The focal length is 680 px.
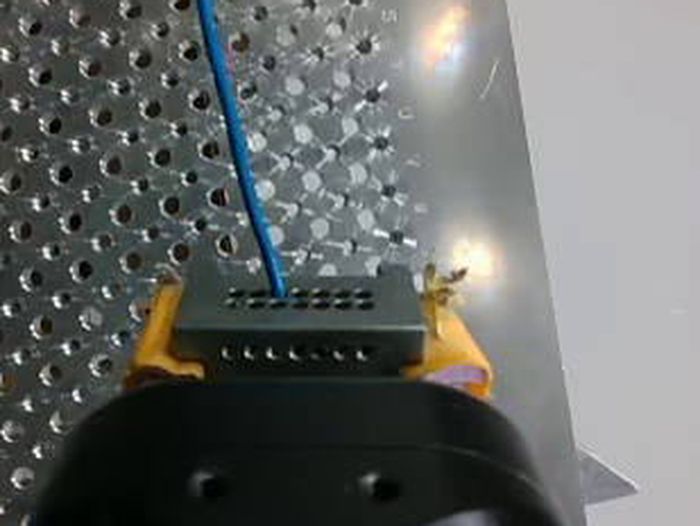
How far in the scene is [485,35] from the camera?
30.7 cm

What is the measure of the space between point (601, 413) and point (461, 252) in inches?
4.04

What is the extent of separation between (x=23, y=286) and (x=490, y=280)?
0.201 metres

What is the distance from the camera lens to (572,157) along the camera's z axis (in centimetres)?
32.0

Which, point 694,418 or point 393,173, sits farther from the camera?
point 694,418

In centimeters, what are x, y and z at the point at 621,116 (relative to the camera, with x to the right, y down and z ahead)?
(12.3, -6.6, 32.3)

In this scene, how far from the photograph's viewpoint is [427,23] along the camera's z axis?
30.2cm

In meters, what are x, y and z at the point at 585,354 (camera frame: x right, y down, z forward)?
(0.109, 0.043, 0.324)

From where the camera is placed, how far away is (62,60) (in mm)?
275

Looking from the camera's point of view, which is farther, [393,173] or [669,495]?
[669,495]

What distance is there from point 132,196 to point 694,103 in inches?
10.09

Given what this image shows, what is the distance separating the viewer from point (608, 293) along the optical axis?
1.065 feet

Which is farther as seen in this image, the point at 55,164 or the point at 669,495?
the point at 669,495

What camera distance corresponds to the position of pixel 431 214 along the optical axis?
0.999 feet

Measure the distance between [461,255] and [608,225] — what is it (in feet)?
0.236

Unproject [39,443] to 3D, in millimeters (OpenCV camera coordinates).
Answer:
(-135, 78, 287)

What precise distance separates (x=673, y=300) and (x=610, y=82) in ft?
0.342

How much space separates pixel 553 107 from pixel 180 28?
16.8 centimetres

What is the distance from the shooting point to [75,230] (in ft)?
0.924

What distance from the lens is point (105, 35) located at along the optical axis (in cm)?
27.8

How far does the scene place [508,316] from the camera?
0.312 m
